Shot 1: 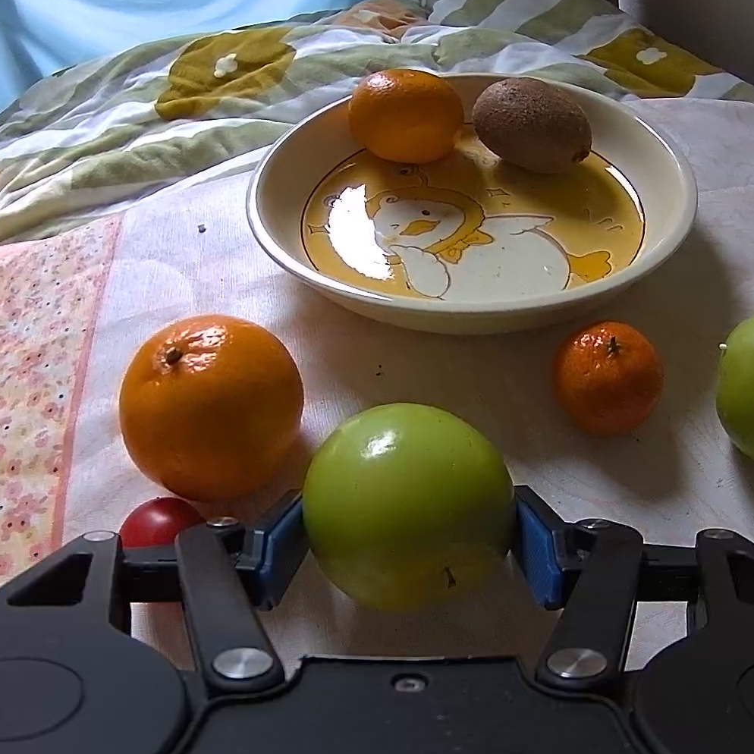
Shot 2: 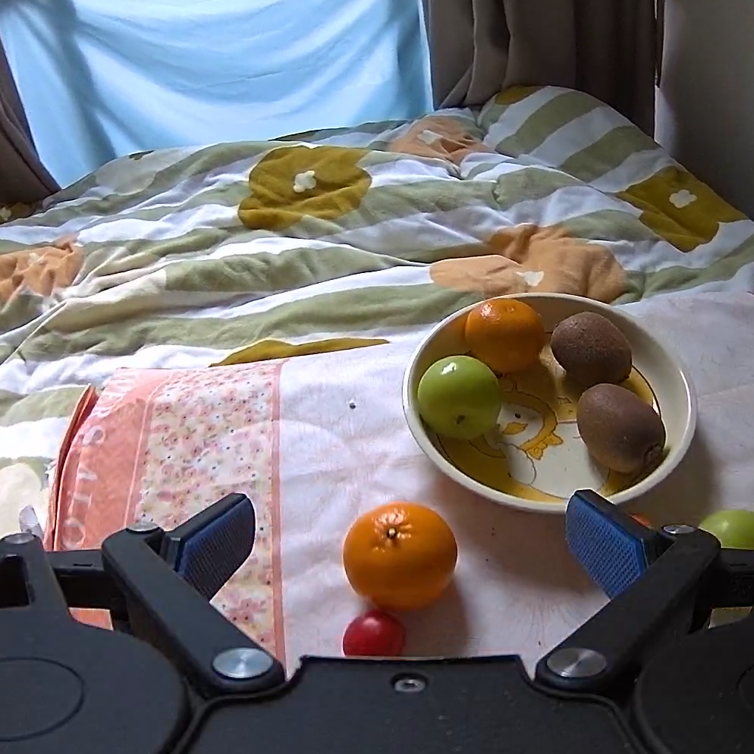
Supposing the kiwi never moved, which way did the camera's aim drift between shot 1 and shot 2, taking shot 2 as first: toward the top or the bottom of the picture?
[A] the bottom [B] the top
[A]

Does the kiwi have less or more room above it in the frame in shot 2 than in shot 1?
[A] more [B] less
[A]

